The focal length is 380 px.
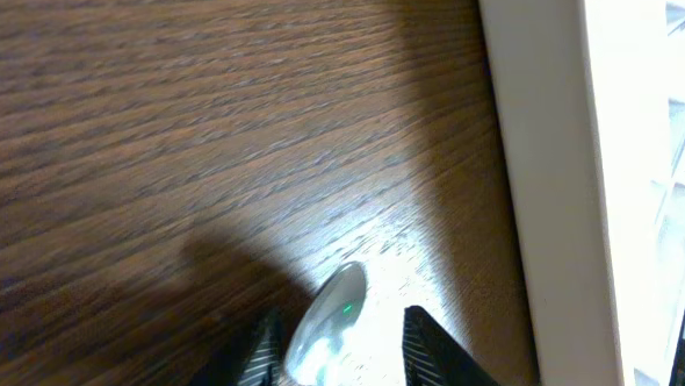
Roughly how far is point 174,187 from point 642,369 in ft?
0.992

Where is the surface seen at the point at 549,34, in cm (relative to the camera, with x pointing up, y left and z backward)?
(6.0, -7.8, -14.1)

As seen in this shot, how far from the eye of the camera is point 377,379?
0.129 metres

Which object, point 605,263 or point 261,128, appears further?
point 605,263

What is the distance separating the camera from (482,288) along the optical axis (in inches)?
7.03

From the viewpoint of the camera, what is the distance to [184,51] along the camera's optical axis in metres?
0.084

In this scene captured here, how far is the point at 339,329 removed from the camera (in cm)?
10.9

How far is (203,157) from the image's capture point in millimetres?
87

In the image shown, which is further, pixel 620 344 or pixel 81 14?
pixel 620 344

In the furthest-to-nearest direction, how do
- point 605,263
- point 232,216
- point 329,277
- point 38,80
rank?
1. point 605,263
2. point 329,277
3. point 232,216
4. point 38,80

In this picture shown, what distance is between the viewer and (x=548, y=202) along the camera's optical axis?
0.171m

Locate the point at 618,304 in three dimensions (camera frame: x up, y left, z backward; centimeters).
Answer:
(-4.5, -11.3, -15.3)

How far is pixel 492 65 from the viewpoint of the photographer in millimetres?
175

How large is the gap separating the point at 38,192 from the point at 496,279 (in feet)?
0.603

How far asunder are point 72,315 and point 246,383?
35mm

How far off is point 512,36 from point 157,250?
15.7cm

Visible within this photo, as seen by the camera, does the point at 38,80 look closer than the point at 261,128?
Yes

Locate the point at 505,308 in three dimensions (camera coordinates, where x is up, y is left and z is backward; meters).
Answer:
(-0.061, -0.086, -0.197)

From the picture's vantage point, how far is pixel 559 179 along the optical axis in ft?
0.526

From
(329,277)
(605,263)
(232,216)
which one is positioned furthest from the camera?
(605,263)

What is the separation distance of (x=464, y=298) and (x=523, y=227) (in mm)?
54

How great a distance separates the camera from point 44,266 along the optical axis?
0.221ft

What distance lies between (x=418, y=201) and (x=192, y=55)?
0.303ft
